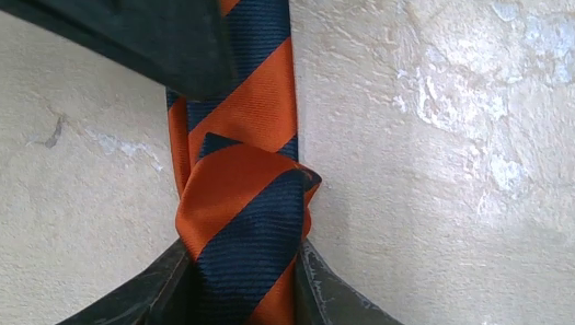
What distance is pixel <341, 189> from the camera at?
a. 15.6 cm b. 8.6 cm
a. 15.6 cm
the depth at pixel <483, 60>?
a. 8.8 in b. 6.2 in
b. 6.2 in
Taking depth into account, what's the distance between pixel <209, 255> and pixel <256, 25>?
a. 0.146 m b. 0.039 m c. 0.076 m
c. 0.076 m
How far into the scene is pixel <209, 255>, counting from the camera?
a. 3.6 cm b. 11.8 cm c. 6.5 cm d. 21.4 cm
b. 11.8 cm
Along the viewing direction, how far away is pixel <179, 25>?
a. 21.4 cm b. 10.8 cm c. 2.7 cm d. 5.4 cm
b. 10.8 cm
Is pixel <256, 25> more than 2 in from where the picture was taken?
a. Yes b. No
a. Yes
